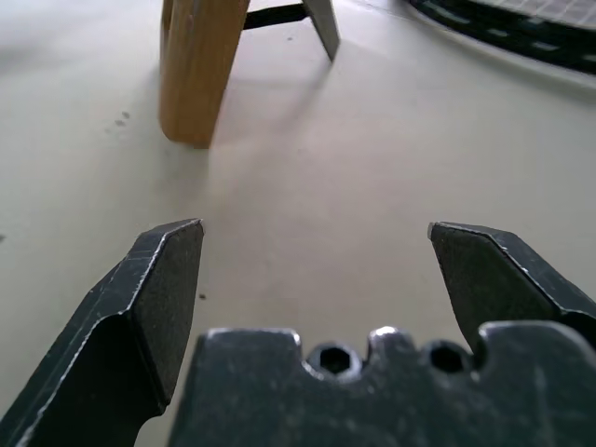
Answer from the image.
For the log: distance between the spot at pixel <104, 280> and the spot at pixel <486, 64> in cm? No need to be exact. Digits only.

27

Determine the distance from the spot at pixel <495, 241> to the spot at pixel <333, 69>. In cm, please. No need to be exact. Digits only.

20

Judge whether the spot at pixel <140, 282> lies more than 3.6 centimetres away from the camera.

yes

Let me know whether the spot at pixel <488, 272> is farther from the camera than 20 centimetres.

no

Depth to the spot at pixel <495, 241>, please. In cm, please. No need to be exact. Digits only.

8

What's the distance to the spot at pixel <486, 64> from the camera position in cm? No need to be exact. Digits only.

24

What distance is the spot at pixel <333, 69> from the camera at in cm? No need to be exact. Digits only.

24

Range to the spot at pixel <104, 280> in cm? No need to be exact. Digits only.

7

